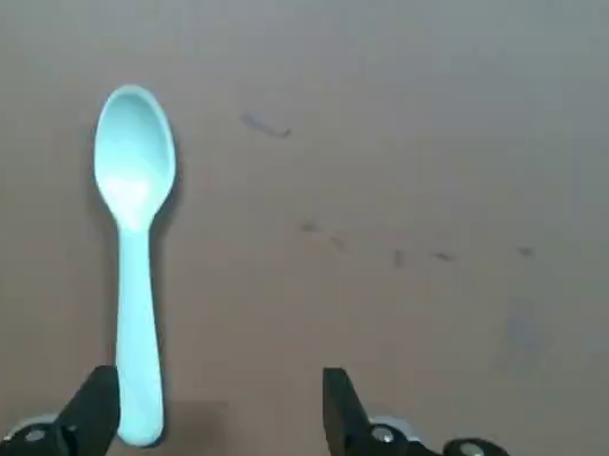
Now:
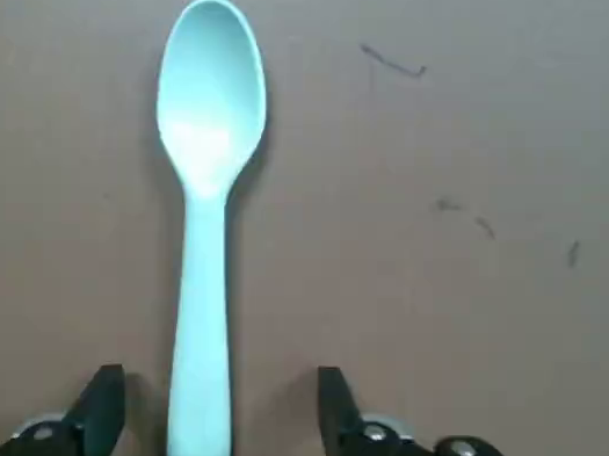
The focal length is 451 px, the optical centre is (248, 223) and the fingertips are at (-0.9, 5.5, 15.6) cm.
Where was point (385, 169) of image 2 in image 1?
[265, 203]
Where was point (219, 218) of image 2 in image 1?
[144, 245]
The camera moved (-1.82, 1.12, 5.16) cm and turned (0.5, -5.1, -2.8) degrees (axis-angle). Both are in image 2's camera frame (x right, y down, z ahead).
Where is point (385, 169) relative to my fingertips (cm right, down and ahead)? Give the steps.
In image 1: (265, 203)
Lens distortion: small
With the camera's turn undone = (265, 203) rotated by (-0.5, 5.1, 2.8) degrees = (306, 209)
Parallax in x = 306 - 385 = -79 px
Pixels from centre = 306 - 248 = 58 px
Depth = (focal length * move right - pixels from centre * move ahead) / parallax = (451 * (-1.82) - 58 * 5.16) / (-79) = (-820.82 - 299.28) / (-79) = -1120.1 / (-79) = 14.2 cm
Right of the camera = (x - centre x) * depth / focal length = (385 - 248) * 14.2 / 451 = 4.3 cm
Down from the camera = (y - centre y) * depth / focal length = (169 - 223) * 14.2 / 451 = -1.7 cm
Offset = (right, down, depth) - fingertips = (4.3, -1.7, 14.2) - (-0.9, 5.5, 15.6) = (5.2, -7.2, -1.4) cm
Between the fingers? no
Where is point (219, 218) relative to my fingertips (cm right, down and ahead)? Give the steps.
In image 1: (144, 245)
Lens distortion: small
With the camera's turn undone = (144, 245) rotated by (-0.5, 5.1, 2.8) degrees = (184, 244)
Parallax in x = 184 - 219 = -35 px
Pixels from centre = 184 - 248 = -64 px
Depth = (focal length * move right - pixels from centre * move ahead) / parallax = (451 * (-1.82) - (-64) * 5.16) / (-35) = (-820.82 - (-330.24)) / (-35) = -490.58 / (-35) = 14.0 cm
Right of the camera = (x - centre x) * depth / focal length = (219 - 248) * 14.0 / 451 = -0.9 cm
Down from the camera = (y - centre y) * depth / focal length = (218 - 223) * 14.0 / 451 = -0.2 cm
Offset = (right, down, depth) - fingertips = (-0.9, -0.2, 14.0) - (-0.9, 5.5, 15.6) = (0.0, -5.7, -1.6) cm
Between the fingers? no
